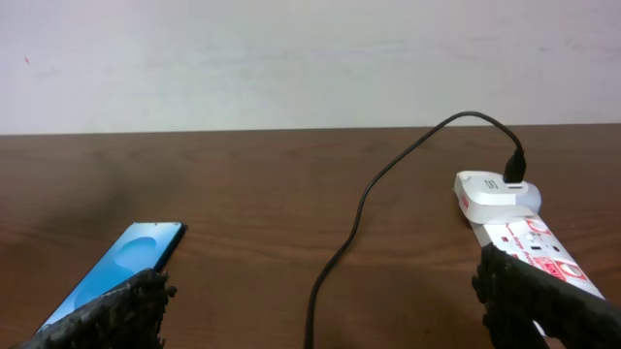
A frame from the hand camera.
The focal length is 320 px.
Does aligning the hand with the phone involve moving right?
no
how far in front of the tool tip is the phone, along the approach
20.5 centimetres
